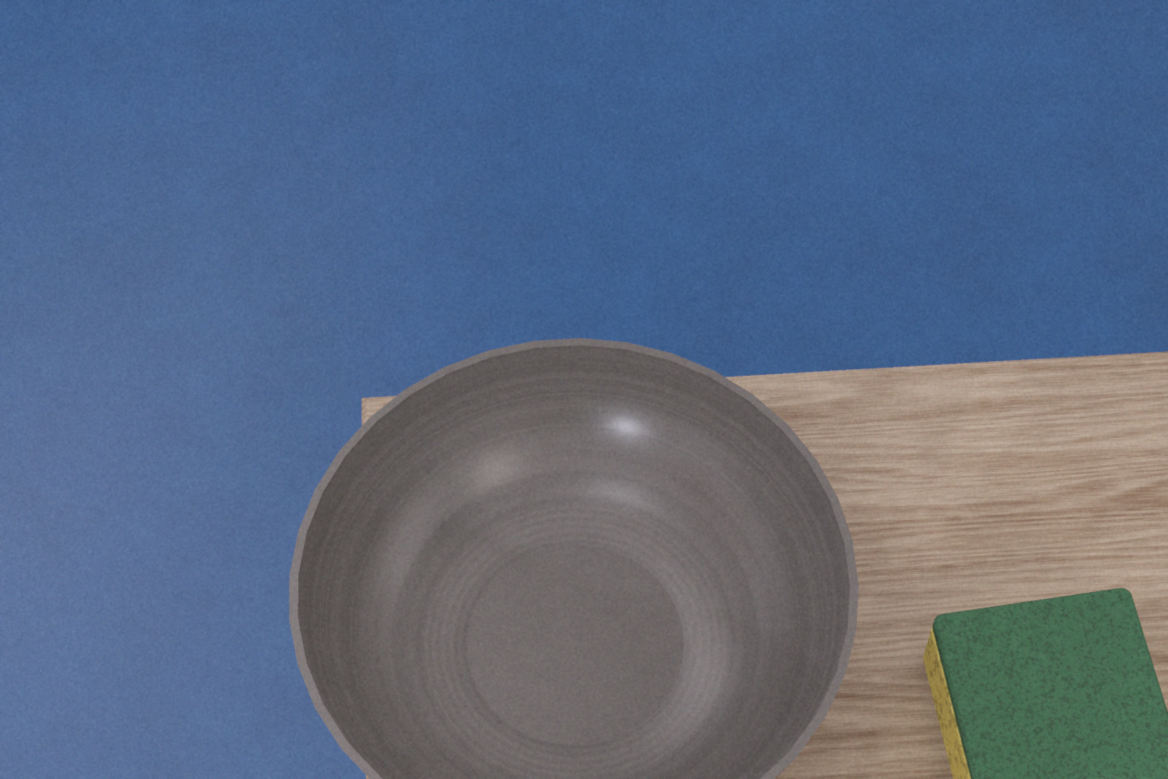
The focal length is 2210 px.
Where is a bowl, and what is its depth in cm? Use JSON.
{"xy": [573, 575], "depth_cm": 81.2}
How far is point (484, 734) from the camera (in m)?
0.78
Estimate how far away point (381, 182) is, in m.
1.81
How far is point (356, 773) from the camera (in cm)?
155.2
